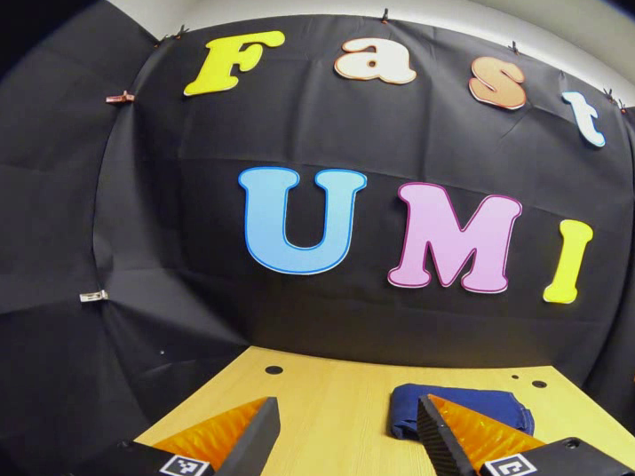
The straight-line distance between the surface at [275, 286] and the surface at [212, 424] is 69.7 cm.
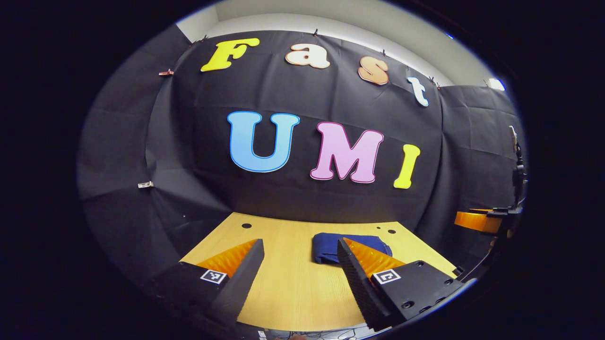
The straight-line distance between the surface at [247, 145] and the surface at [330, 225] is 69.0 cm.
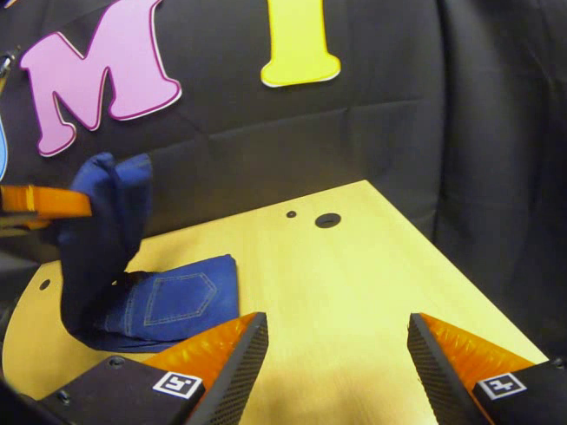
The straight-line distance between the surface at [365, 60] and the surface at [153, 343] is 69.7 cm.
